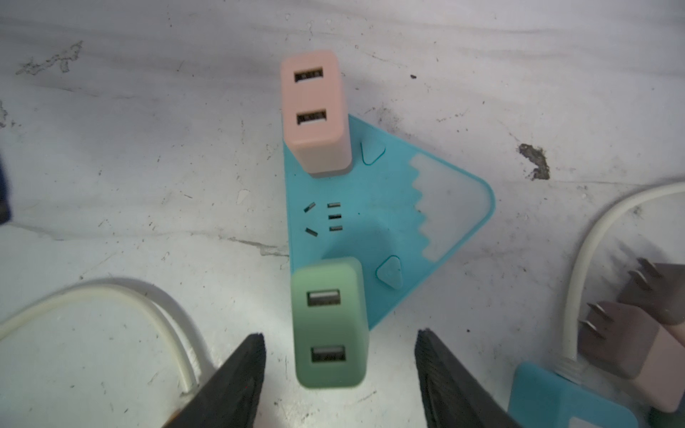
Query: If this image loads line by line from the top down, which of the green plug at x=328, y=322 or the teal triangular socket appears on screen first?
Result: the teal triangular socket
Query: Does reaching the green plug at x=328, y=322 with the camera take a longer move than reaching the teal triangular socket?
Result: no
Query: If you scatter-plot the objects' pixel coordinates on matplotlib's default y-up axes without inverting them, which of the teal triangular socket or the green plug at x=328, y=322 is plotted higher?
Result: the green plug
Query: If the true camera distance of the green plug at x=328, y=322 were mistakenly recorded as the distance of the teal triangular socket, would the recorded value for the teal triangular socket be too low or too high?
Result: too low
